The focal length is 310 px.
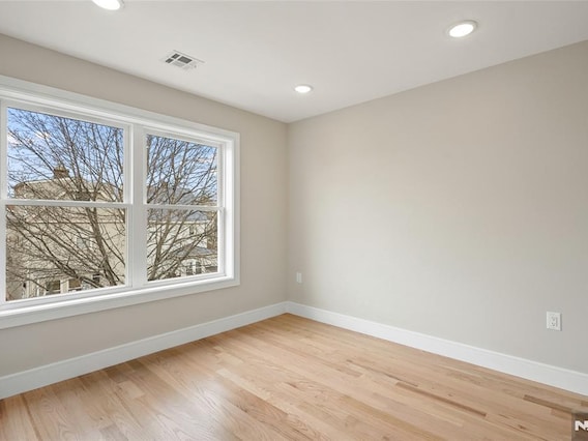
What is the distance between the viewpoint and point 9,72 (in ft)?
7.37

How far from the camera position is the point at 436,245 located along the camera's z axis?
2.83 metres

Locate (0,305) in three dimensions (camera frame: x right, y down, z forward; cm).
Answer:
(-206, 60, 230)

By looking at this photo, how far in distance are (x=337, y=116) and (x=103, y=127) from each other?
2.34m

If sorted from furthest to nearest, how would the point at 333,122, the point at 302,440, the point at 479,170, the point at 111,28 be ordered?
the point at 333,122 > the point at 479,170 > the point at 111,28 > the point at 302,440

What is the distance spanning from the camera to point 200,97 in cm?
328

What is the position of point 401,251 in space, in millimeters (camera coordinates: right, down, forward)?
(1064, 303, 3070)

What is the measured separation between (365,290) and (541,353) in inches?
60.7

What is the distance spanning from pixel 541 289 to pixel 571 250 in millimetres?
351

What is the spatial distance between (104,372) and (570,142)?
3915 millimetres

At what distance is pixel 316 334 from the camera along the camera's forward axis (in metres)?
3.32

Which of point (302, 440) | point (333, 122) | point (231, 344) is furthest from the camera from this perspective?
point (333, 122)

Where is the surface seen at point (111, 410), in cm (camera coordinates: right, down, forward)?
(-115, 120, 203)

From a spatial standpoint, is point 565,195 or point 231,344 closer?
point 565,195

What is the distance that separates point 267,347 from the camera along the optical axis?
3.00 m

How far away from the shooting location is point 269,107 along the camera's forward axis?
3.57 metres

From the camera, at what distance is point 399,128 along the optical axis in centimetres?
309

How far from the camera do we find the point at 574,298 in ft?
7.09

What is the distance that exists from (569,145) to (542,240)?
0.71m

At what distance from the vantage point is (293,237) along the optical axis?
13.5 feet

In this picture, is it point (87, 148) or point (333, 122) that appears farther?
point (333, 122)

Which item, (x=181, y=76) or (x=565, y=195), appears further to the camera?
(x=181, y=76)

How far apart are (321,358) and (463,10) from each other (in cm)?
275
